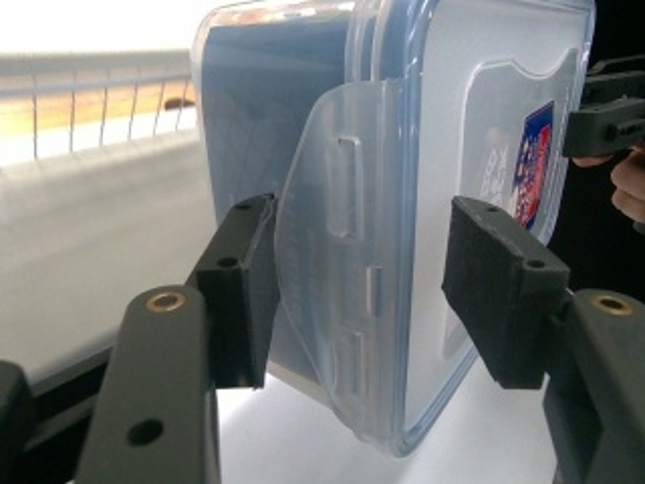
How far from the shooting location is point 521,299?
0.08m

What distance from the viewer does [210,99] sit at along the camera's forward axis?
14.5 cm

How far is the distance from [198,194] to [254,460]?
219 millimetres

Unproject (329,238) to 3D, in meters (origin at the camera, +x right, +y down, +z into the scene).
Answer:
(0.002, -0.001, 0.122)

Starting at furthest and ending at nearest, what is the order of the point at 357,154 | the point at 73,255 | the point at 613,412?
the point at 73,255 > the point at 357,154 > the point at 613,412

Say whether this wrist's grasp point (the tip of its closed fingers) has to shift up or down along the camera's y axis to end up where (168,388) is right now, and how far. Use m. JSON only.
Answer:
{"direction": "down", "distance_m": 0.024}

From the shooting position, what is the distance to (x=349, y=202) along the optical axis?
0.365 feet

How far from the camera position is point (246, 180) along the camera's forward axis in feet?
0.49

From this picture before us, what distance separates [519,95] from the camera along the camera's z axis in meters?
0.18

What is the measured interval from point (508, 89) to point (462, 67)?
57 millimetres

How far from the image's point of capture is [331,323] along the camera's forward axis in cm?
13.7

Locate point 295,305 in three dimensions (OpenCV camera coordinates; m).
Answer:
(-0.009, 0.021, 0.147)

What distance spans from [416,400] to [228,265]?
0.370 feet

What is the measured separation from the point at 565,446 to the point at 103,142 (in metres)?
0.40

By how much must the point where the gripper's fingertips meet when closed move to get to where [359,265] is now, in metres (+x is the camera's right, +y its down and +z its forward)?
(0.002, 0.011, 0.011)

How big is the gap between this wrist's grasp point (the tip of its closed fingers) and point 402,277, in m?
0.02

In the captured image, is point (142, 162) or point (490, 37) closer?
point (490, 37)

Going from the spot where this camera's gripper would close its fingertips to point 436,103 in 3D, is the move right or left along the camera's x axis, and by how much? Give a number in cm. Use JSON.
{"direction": "right", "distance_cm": 2.1}

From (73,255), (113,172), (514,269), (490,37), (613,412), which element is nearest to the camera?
(613,412)

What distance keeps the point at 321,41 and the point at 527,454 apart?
391 millimetres

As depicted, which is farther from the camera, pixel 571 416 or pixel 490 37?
pixel 490 37

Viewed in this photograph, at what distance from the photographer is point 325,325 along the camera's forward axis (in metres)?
0.14

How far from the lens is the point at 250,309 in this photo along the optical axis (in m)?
0.08

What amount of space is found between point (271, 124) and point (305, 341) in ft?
0.24

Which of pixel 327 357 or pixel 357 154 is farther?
pixel 327 357

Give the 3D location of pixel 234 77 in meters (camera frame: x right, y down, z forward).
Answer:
(-0.026, -0.049, 0.132)

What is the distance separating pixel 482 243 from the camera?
9.5 centimetres
